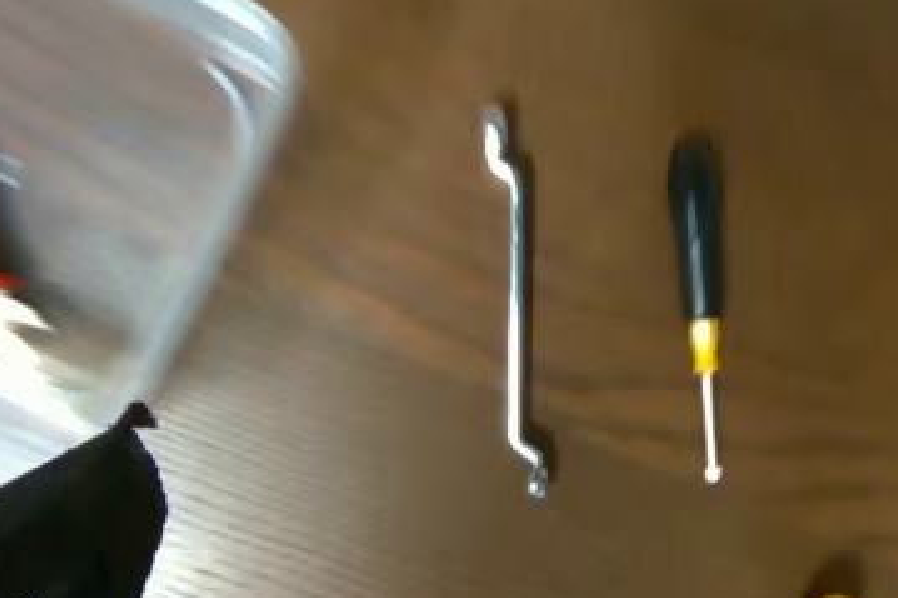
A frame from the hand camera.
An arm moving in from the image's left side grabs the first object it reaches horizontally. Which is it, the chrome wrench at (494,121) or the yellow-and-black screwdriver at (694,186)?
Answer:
The chrome wrench
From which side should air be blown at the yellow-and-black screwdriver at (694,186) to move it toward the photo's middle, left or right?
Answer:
Right
